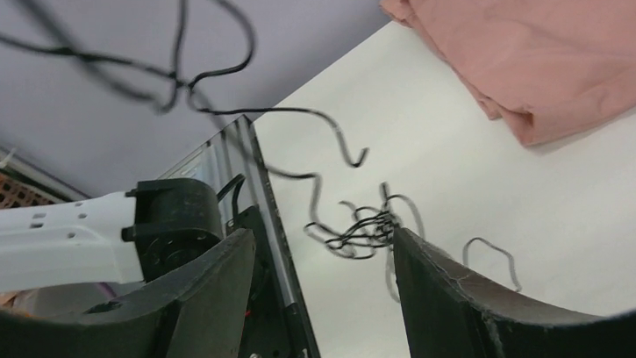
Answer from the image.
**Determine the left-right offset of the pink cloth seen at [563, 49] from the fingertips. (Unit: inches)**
Right 8 in

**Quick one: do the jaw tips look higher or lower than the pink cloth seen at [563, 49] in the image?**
Lower

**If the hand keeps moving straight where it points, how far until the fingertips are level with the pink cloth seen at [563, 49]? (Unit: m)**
About 0.23 m

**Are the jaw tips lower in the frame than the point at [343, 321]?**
No

